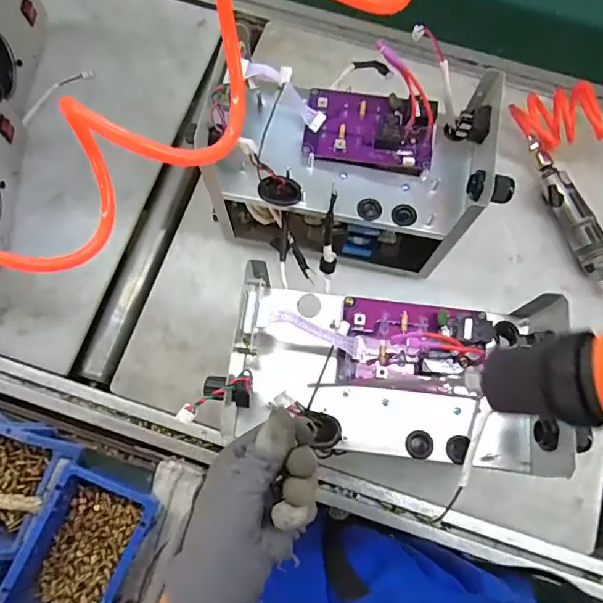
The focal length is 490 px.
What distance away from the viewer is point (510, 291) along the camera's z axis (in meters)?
0.647

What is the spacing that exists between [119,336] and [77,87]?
0.380 metres

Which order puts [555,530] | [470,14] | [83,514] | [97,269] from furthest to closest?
1. [470,14]
2. [97,269]
3. [555,530]
4. [83,514]

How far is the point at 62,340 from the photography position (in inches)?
24.50

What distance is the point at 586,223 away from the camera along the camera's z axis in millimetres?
632

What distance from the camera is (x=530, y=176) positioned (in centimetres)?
67.2

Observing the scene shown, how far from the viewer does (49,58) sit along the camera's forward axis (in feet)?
2.394

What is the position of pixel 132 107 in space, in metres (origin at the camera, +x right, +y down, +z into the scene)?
(-0.254, -0.292, 0.734)

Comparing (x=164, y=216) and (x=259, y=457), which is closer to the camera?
(x=259, y=457)

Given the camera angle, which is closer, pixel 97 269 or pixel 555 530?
pixel 555 530

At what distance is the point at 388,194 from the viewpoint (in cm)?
52.7

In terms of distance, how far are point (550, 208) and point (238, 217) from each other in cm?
41.6

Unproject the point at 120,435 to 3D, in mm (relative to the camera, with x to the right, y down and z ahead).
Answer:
(-217, 161, 585)

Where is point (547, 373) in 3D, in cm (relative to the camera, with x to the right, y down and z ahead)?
(9.9, 2.9, 19.5)

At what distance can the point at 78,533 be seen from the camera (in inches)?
19.98

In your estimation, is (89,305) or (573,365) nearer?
(573,365)

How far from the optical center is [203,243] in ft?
2.149

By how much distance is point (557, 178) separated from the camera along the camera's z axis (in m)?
0.653

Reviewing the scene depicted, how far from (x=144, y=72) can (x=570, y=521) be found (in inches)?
32.65

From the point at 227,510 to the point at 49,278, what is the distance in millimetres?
456

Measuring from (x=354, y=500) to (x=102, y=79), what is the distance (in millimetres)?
689

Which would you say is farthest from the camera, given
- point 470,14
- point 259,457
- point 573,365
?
point 470,14

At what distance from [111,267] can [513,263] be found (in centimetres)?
54.1
